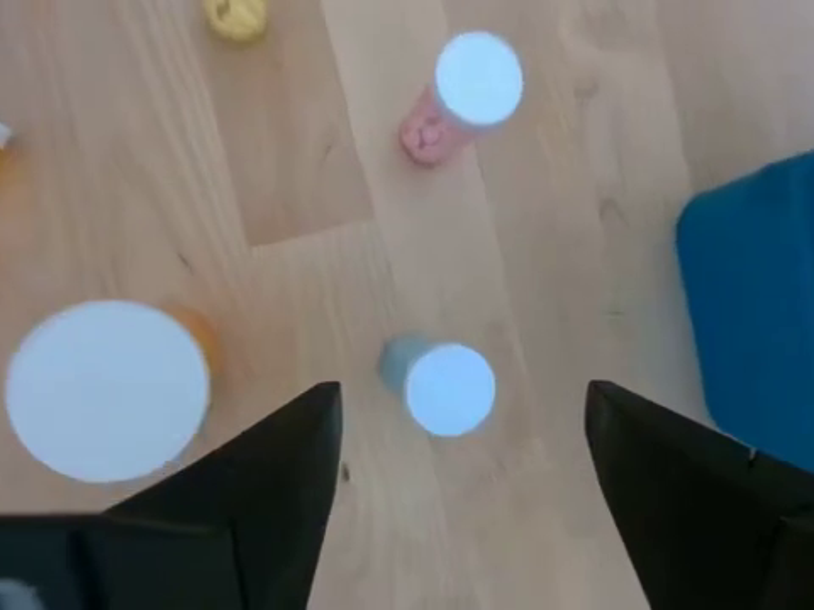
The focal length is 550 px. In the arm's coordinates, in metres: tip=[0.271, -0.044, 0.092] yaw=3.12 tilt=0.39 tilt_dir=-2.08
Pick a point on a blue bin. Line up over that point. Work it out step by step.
Blue bin: pixel (777, 305)
Spot straight below the gripper: (418, 372)
Offset right in the picture ≈ 0.125 m
Offset up in the picture ≈ 0.019 m
Picture right, in the arm's axes = (cos(yaw), sin(yaw)) = (cos(3.12), sin(3.12)) = (-1.000, 0.022)
Picture up, in the arm's axes = (-sin(yaw), cos(yaw)) = (-0.022, -1.000)
Move = offset right × picture right + offset up × picture up = 0.125 × (-1.000, 0.022) + 0.019 × (-0.022, -1.000) = (-0.125, -0.016) m
New position = tip + move = (0.271, -0.044) + (-0.125, -0.016) = (0.146, -0.060) m
Length of the move = √((-0.125)² + (-0.016)²) = 0.126 m
Lined up before moving (within 0.02 m)? 0.126 ≥ 0.02, so no
